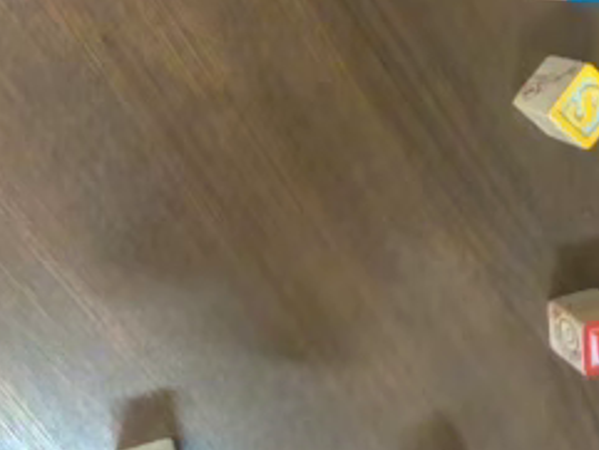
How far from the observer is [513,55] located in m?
0.396

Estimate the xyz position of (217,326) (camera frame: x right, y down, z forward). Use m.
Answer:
(-0.041, 0.049, 0.397)

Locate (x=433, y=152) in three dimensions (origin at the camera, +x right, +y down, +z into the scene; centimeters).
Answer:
(6.4, -3.6, 40.0)

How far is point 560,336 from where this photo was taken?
44.6 cm

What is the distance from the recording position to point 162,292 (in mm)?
383

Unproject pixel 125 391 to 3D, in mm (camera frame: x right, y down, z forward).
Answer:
(-85, 80, 394)

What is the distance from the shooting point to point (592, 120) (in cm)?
38.6

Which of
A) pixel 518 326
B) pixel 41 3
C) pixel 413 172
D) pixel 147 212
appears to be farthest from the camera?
pixel 518 326

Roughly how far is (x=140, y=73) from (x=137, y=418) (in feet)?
0.560

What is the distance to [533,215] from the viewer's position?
1.407 feet

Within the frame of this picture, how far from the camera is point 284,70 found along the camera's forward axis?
14.39 inches

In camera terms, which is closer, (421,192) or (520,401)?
(421,192)

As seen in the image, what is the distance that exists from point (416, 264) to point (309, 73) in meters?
0.115

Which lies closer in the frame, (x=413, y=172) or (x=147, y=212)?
(x=147, y=212)

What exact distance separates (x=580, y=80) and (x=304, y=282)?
159mm

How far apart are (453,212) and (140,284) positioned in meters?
0.159

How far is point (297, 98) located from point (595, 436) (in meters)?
0.272

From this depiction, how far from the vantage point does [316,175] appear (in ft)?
1.268

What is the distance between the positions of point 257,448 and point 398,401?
79 mm

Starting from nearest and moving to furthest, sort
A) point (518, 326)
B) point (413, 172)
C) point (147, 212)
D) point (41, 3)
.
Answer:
point (41, 3), point (147, 212), point (413, 172), point (518, 326)

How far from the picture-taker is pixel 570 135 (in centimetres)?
38.6

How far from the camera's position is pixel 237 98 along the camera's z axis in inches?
14.28

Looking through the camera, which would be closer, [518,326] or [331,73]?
[331,73]
